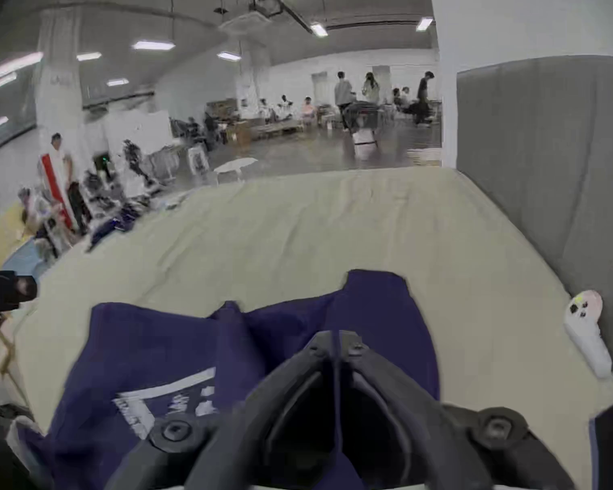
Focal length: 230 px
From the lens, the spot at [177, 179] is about 4.5 m away.
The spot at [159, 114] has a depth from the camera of 4.7 m.
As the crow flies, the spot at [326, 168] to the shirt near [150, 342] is 2.8 m.
